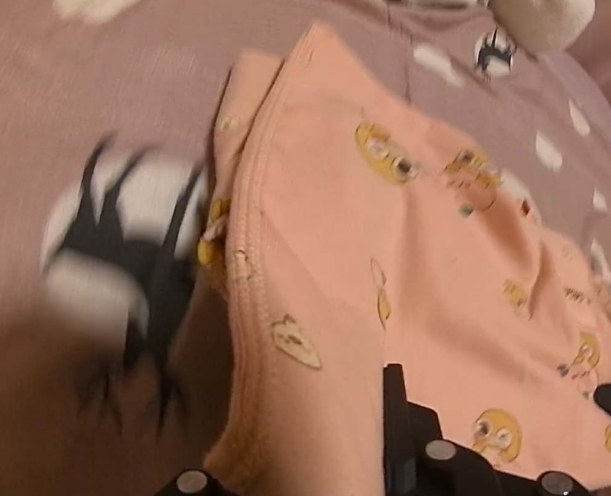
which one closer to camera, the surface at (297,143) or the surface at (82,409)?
the surface at (82,409)

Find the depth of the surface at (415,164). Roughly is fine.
7 in

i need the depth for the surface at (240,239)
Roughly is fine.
4 in

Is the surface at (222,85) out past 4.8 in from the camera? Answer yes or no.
yes

